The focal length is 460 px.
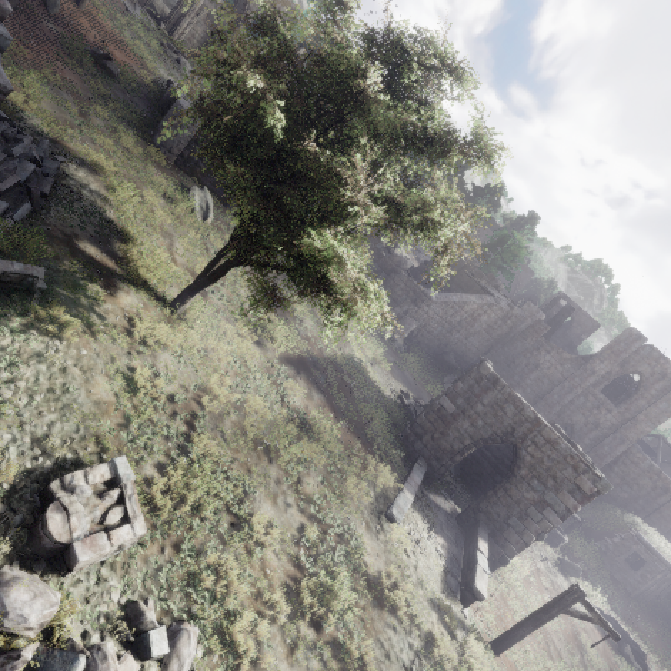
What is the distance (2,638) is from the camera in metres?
5.60

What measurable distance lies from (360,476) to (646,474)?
30464 millimetres

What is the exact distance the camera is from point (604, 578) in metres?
28.3

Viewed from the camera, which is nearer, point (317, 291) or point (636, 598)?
point (317, 291)

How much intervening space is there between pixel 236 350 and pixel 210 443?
175 inches

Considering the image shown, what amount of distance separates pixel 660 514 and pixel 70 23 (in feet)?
156

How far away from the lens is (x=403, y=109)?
1030 cm

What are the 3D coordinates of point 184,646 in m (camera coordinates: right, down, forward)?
(-2.37, 4.77, 7.31)

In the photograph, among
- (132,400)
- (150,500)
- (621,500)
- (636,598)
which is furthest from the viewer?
(621,500)

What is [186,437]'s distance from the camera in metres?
10.6

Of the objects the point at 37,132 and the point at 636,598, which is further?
the point at 636,598

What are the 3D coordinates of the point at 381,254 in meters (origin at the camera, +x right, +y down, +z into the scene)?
(3.69, -6.77, 37.74)

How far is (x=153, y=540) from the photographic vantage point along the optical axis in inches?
327

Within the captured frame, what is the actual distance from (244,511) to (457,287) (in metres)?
36.5

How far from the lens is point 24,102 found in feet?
45.5

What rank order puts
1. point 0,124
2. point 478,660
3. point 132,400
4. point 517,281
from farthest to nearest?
point 517,281, point 478,660, point 0,124, point 132,400

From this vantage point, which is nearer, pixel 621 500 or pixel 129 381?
pixel 129 381

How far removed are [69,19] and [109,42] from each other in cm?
279

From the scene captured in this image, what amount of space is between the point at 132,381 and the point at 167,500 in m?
2.75

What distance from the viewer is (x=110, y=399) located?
929 centimetres

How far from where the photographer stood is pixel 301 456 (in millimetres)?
13607

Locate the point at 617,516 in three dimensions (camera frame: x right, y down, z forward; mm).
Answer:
(17448, 11109, 31663)

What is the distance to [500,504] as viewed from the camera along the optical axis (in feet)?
63.0
